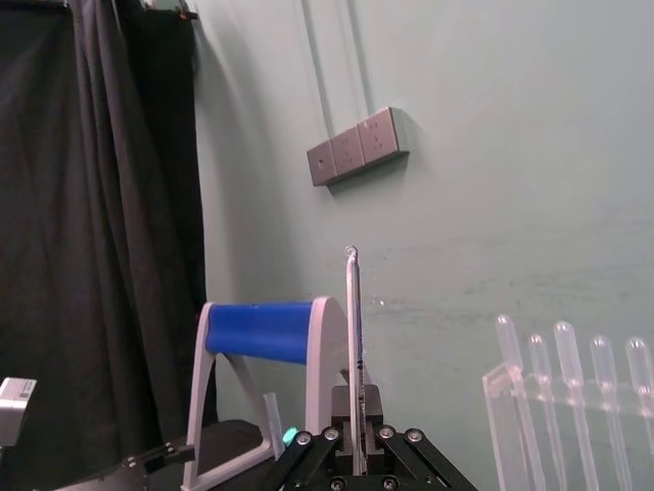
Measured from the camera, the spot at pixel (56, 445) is 1078 millimeters away.
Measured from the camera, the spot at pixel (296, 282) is 1116 millimeters away.
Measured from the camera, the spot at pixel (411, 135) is 776 millimeters away.
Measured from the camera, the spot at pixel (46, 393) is 1078 millimeters away.
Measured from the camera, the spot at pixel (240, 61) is 1189 millimeters away.
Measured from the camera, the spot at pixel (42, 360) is 1080 millimeters away.
